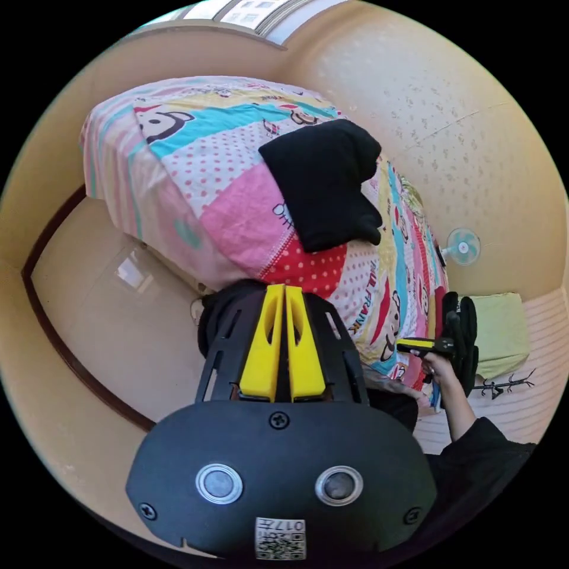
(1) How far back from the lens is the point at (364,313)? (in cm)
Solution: 28.9 cm
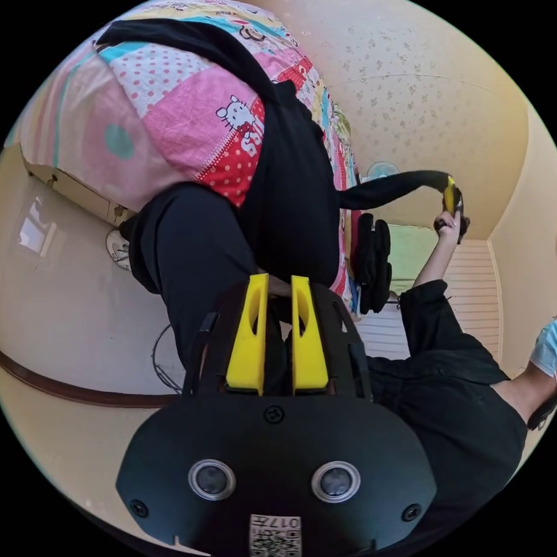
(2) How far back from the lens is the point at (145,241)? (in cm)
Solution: 20.1 cm
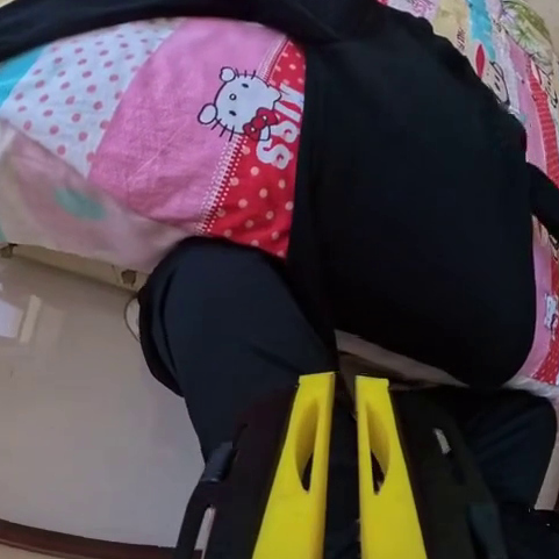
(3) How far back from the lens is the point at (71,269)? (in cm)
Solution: 69.5 cm
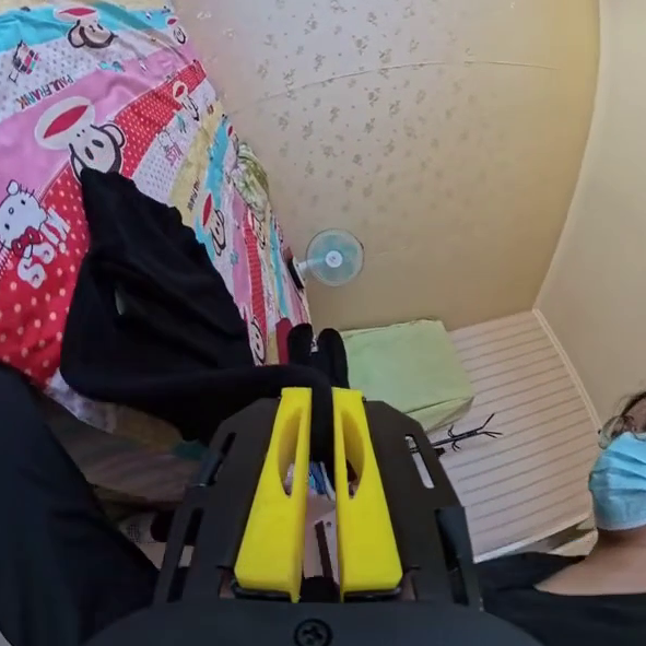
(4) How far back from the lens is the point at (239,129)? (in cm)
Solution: 143.8 cm
